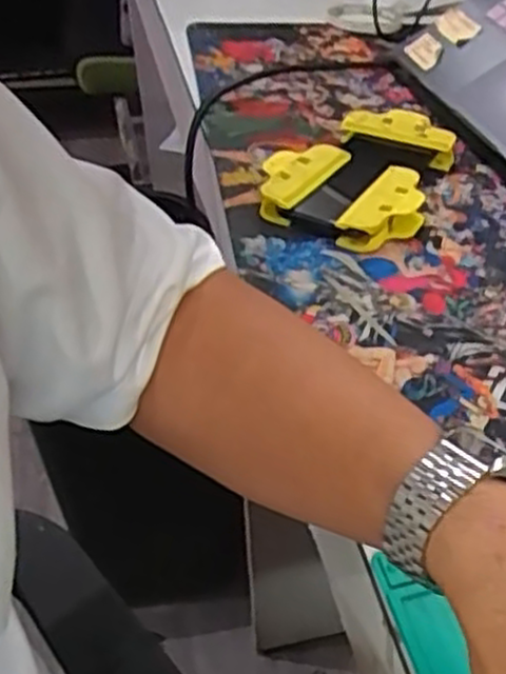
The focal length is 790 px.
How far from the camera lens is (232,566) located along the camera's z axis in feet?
3.984

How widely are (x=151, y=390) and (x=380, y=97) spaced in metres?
0.516

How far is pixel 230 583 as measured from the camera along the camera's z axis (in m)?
1.209

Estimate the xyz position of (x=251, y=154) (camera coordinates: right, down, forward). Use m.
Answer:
(0.002, -0.149, 0.700)

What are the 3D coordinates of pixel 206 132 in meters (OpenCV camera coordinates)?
(-0.036, -0.175, 0.743)

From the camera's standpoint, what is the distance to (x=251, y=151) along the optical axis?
0.704 metres

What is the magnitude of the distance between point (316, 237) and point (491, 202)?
0.160m

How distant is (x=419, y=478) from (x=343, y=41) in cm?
71.8

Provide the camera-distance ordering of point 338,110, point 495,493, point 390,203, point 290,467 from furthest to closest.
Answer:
point 338,110, point 390,203, point 290,467, point 495,493

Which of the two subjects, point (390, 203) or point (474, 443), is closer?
point (474, 443)

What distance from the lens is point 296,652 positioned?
113.7 cm

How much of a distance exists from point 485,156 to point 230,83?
26.0 cm

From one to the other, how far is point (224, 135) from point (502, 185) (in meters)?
0.245

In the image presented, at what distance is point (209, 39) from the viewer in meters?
0.893

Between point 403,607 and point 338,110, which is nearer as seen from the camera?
point 403,607

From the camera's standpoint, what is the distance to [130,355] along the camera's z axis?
358mm

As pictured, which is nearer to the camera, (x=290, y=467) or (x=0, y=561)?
(x=0, y=561)

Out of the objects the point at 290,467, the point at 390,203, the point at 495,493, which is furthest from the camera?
the point at 390,203

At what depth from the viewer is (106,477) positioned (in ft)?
4.097

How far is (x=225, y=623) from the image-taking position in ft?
3.871

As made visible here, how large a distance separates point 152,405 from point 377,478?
0.437 feet

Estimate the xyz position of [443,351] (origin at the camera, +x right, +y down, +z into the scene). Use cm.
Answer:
(12.2, 0.9, 50.1)

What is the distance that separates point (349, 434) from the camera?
1.012ft
